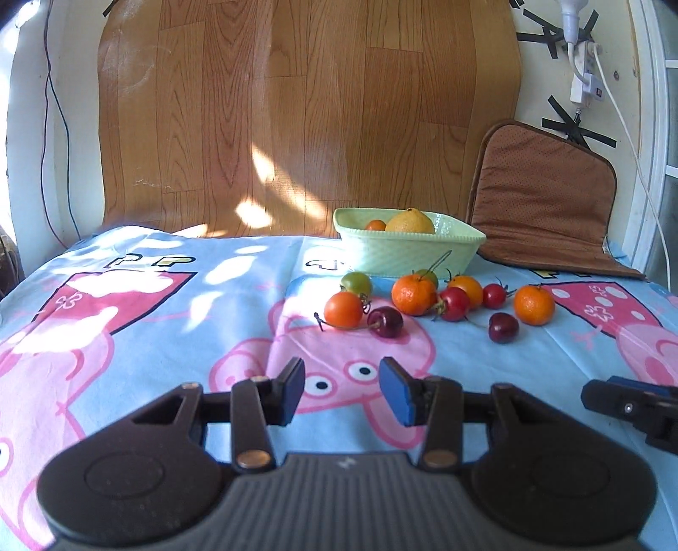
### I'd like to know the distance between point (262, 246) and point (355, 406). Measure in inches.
12.4 inches

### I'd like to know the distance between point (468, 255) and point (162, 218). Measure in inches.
20.3 inches

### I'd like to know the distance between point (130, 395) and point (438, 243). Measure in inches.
12.1 inches

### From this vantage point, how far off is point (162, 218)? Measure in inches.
19.8 inches

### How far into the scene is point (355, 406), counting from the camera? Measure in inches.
6.9 inches

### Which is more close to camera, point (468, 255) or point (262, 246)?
point (468, 255)

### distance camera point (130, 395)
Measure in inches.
6.3 inches

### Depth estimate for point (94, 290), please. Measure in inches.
11.0 inches

